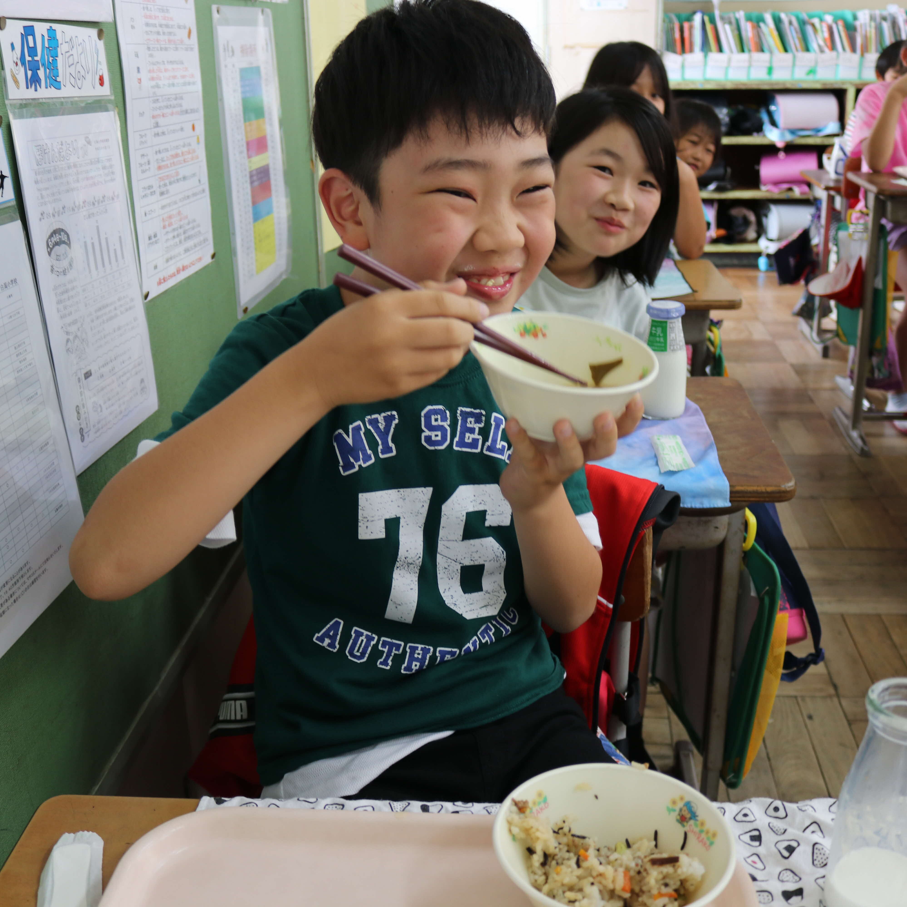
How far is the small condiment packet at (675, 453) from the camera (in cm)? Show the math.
Opposite edges: (667, 434), (678, 471)
Real size ≈ 6.0 cm
Size in the image = √((678 - 667)² + (471 - 434)²) = 39 px
Focal length ≈ 990 px
Depth = focal length · real size / size in the image = 990 · 6.0 / 39 = 152.3 cm
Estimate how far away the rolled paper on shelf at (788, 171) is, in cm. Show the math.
Opposite edges: (759, 168), (818, 168)
Real size ≈ 37.5 cm
Size in the image = 818 - 759 = 59 px
Depth = focal length · real size / size in the image = 990 · 37.5 / 59 = 629.2 cm
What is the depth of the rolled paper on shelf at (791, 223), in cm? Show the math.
Opposite edges: (762, 221), (810, 220)
Real size ≈ 30.4 cm
Size in the image = √((810 - 762)² + (221 - 220)²) = 48 px
Depth = focal length · real size / size in the image = 990 · 30.4 / 48 = 627.0 cm
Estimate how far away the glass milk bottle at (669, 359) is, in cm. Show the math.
Opposite edges: (670, 300), (662, 419)
Real size ≈ 20.6 cm
Size in the image = √((670 - 662)² + (419 - 300)²) = 119 px
Depth = focal length · real size / size in the image = 990 · 20.6 / 119 = 171.4 cm
